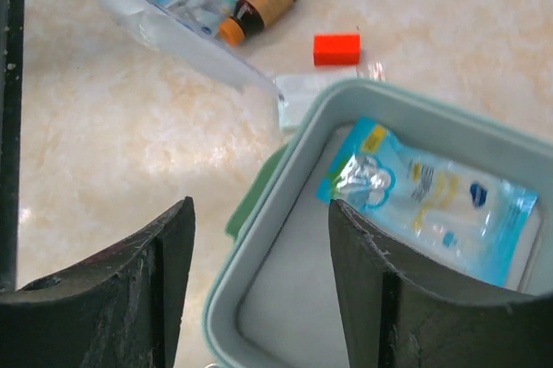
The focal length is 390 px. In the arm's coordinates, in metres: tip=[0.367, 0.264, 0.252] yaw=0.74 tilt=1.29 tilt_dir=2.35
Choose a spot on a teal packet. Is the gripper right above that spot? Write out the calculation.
Teal packet: pixel (451, 209)
Spot straight below the gripper: (295, 280)
Error right in the picture ~ 0.141 m
Error up in the picture ~ 0.055 m
Picture right, in the arm's axes = (cos(yaw), sin(yaw)) = (cos(0.74), sin(0.74)) = (0.738, 0.674)
Picture up, in the arm's axes = (-sin(yaw), cos(yaw)) = (-0.674, 0.738)
Move = error right * picture right + error up * picture up = 0.141 * (0.738, 0.674) + 0.055 * (-0.674, 0.738) = (0.067, 0.136) m
New position = tip + move = (0.367, 0.264) + (0.067, 0.136) = (0.434, 0.400) m
Distance to move = sqrt(0.067**2 + 0.136**2) = 0.152 m
Lined up (within 0.02 m)? 0.152 >= 0.02, so no
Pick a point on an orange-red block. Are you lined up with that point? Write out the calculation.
Orange-red block: pixel (336, 45)
Spot straight below the gripper: (295, 280)
Error right in the picture ~ 0.053 m
Error up in the picture ~ 0.240 m
Picture right, in the arm's axes = (cos(yaw), sin(yaw)) = (cos(0.74), sin(0.74)) = (0.738, 0.674)
Picture up, in the arm's axes = (-sin(yaw), cos(yaw)) = (-0.674, 0.738)
Move = error right * picture right + error up * picture up = 0.053 * (0.738, 0.674) + 0.240 * (-0.674, 0.738) = (-0.123, 0.213) m
New position = tip + move = (0.367, 0.264) + (-0.123, 0.213) = (0.244, 0.477) m
Distance to move = sqrt((-0.123)**2 + 0.213**2) = 0.246 m
Lined up (within 0.02 m)? 0.246 >= 0.02, so no
